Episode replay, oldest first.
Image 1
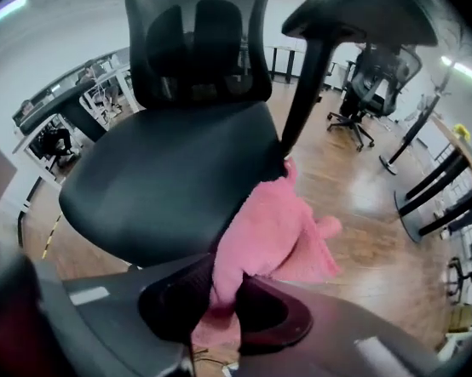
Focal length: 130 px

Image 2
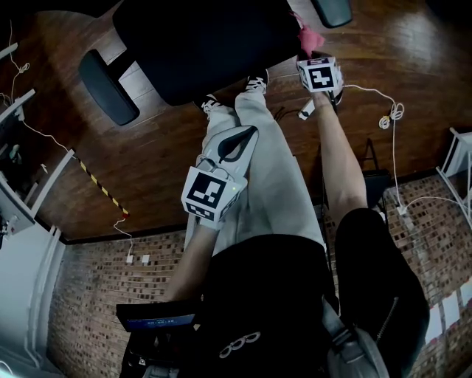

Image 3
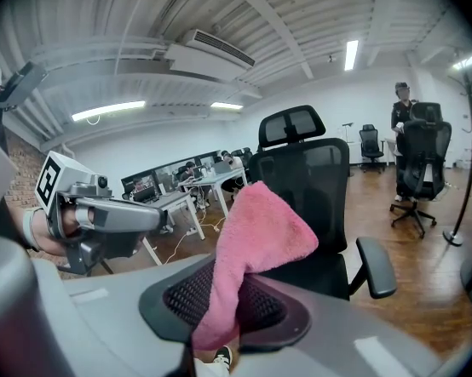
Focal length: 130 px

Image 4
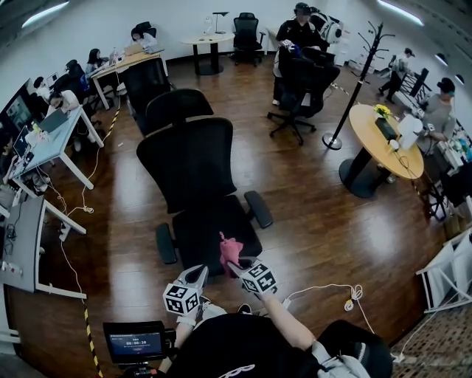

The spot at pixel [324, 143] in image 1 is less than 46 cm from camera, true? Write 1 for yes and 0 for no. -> 0
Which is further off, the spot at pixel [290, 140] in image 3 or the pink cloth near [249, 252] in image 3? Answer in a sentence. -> Between the spot at pixel [290, 140] in image 3 and the pink cloth near [249, 252] in image 3, the greater distance from the camera belongs to the spot at pixel [290, 140] in image 3.
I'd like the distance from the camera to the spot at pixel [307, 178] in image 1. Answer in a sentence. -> In camera coordinates, the spot at pixel [307, 178] in image 1 has a depth of 80.6 cm.
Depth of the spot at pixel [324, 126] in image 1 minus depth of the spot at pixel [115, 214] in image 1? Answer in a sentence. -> The extra depth of the spot at pixel [324, 126] in image 1 over the spot at pixel [115, 214] in image 1 is 107.0 cm.
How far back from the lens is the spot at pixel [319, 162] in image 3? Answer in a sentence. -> The camera sees the spot at pixel [319, 162] in image 3 at a depth of 47.8 cm.
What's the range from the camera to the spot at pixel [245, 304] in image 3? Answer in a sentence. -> Seen from the camera, the spot at pixel [245, 304] in image 3 lies at a depth of 7.7 cm.
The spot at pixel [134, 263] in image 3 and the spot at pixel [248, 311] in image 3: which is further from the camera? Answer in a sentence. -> Of the pair the spot at pixel [134, 263] in image 3 and the spot at pixel [248, 311] in image 3, the one farther out is the spot at pixel [134, 263] in image 3.
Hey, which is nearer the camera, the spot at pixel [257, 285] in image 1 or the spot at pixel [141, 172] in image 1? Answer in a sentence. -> Looking at the spot at pixel [257, 285] in image 1 and the spot at pixel [141, 172] in image 1, what sits nearer the lens is the spot at pixel [257, 285] in image 1.
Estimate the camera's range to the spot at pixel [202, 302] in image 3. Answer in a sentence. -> From where the picture was taken, the spot at pixel [202, 302] in image 3 is about 7.0 cm away.
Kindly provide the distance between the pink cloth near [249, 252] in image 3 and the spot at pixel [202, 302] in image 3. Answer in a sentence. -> Measured point to point, the pink cloth near [249, 252] in image 3 and the spot at pixel [202, 302] in image 3 are 5.1 cm apart.
